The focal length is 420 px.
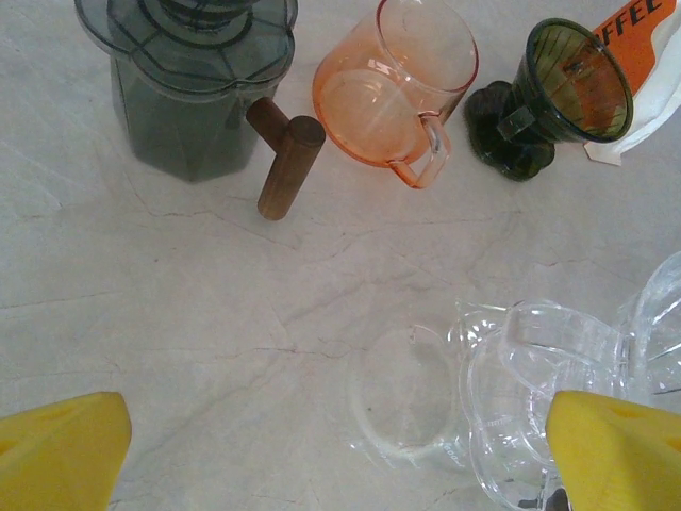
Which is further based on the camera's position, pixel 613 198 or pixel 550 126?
pixel 613 198

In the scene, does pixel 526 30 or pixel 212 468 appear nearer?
pixel 212 468

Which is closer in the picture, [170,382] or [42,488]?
[42,488]

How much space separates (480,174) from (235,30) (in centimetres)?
24.4

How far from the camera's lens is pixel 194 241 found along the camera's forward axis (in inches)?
10.12

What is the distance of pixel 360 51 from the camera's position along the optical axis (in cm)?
27.1

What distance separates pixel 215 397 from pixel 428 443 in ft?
0.471

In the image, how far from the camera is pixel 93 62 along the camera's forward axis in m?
0.263

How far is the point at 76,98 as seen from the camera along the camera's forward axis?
25.3 cm

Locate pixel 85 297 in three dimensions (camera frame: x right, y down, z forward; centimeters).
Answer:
(-13.6, 2.2, 22.7)

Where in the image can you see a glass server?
[410,399]

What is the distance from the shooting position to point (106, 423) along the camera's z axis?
3.36 inches

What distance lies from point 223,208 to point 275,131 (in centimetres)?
8.2

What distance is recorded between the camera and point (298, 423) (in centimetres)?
25.1

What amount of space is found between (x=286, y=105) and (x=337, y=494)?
0.862 feet

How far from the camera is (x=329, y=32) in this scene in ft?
1.118

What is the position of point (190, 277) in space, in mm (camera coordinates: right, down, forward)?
(-86, 12, 251)

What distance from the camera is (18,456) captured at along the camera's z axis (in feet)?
0.210

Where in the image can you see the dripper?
[553, 373]
